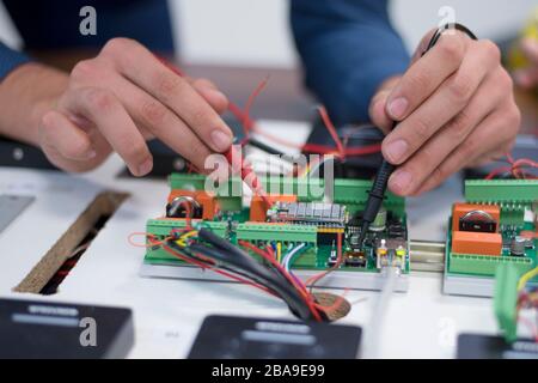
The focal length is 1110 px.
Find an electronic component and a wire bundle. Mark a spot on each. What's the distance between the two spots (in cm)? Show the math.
Electronic component: at (287, 232), depth: about 67.8 cm
Wire bundle: at (248, 266), depth: about 65.3 cm
Difference in the image plane: about 3.0 cm
Depth difference = 67.8 - 65.3 = 2.5 cm
Straight-line distance = sqrt(difference in the image plane^2 + depth difference^2) = sqrt(3.0^2 + 2.5^2) = 3.9 cm
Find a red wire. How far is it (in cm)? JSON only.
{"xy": [270, 137], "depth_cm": 92.6}
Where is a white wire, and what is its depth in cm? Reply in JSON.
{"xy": [379, 314], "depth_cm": 65.0}
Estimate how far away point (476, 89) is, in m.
0.737
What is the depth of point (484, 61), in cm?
73.7
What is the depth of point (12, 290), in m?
0.685
